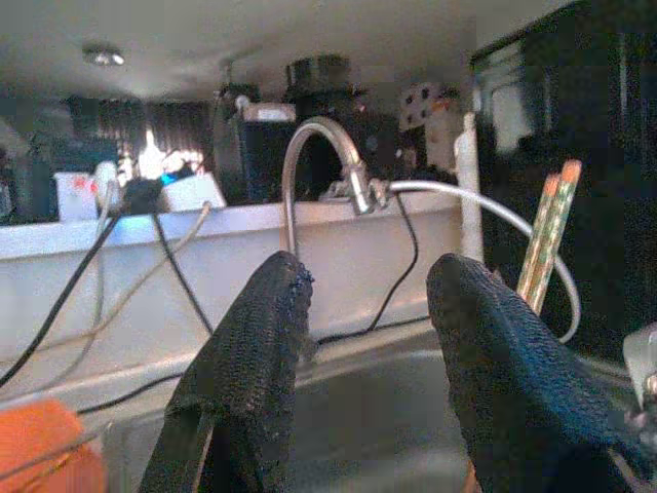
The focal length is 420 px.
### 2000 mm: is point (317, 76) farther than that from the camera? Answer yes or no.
No

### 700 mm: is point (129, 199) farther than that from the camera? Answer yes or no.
No

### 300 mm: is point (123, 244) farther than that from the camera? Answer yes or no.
Yes

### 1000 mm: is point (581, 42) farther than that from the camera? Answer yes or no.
No

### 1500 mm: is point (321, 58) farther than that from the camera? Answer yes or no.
No

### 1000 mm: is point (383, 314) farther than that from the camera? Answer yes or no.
No

